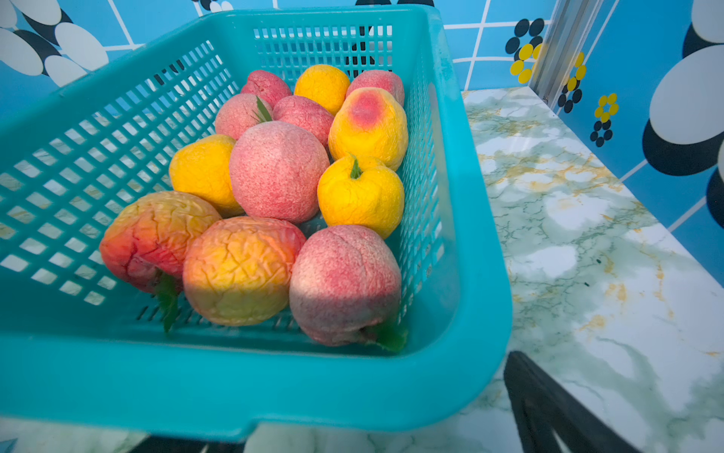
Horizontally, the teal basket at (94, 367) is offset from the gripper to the left.
